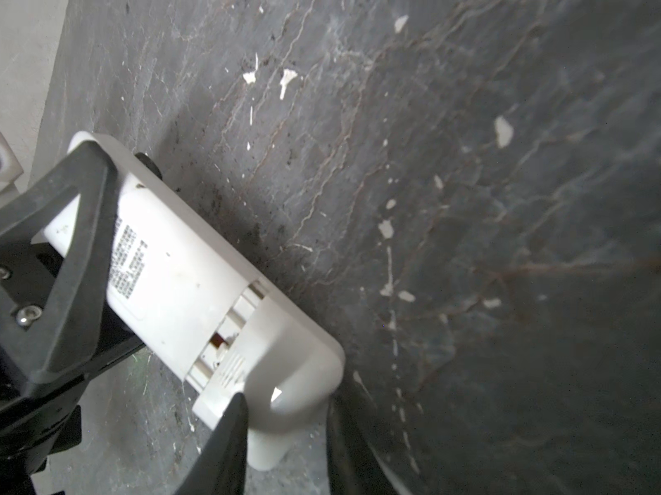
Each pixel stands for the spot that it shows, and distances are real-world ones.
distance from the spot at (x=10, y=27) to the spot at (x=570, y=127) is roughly 58 cm
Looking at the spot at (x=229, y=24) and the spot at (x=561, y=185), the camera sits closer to the spot at (x=561, y=185).
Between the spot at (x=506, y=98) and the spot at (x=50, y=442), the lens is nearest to the spot at (x=506, y=98).
